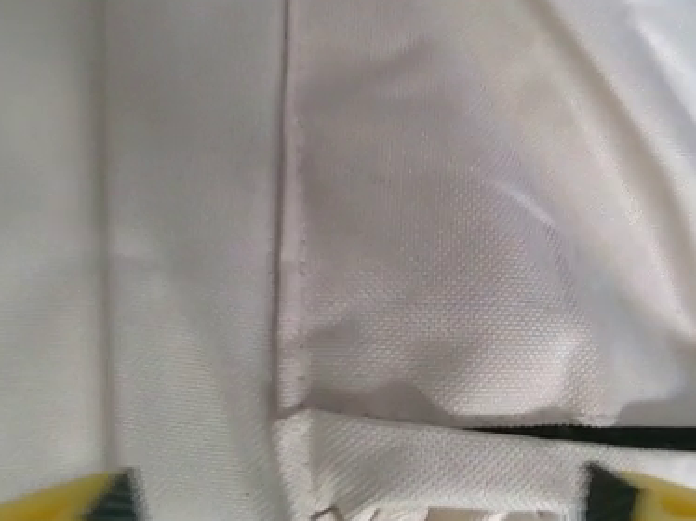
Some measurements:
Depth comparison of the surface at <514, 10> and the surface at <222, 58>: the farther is the surface at <514, 10>.
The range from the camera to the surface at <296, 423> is 132 mm.
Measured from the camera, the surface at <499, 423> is 134 mm away.
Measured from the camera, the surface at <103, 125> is 130 mm away.
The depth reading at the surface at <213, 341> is 131 mm.
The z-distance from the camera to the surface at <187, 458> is 131 mm.
